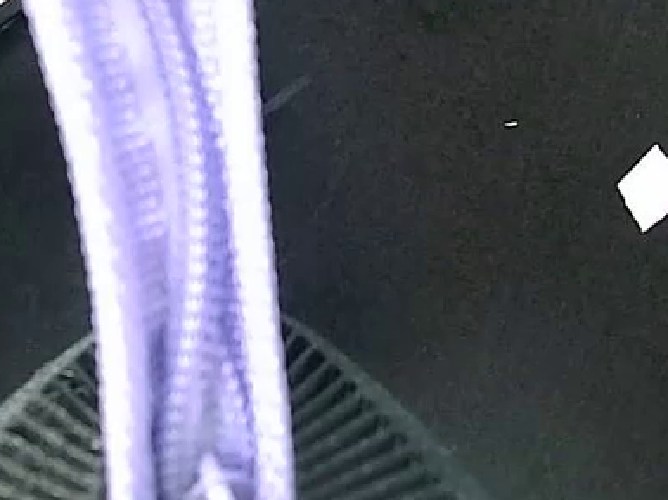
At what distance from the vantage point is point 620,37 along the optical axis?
28.2 centimetres

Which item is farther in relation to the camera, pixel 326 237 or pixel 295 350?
pixel 326 237

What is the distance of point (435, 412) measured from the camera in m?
0.282

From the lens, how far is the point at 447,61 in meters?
0.273

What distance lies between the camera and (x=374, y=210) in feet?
0.896

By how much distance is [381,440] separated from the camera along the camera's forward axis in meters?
0.101

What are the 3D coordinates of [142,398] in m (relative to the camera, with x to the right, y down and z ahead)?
(-0.024, 0.019, 0.098)

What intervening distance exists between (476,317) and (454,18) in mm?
104

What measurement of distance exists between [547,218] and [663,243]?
1.66 inches

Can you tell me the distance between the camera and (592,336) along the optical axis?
0.288 m

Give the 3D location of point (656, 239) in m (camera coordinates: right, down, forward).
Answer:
(0.112, -0.004, 0.289)

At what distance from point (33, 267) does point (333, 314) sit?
10.3 centimetres

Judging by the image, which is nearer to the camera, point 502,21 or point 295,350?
point 295,350

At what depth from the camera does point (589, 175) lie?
284 millimetres

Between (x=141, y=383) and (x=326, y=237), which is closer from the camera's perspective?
(x=141, y=383)

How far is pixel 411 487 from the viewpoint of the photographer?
9.4cm

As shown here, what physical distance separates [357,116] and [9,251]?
0.126 m

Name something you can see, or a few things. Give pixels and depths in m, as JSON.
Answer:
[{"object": "small white scrap", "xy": [655, 185], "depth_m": 0.288}]
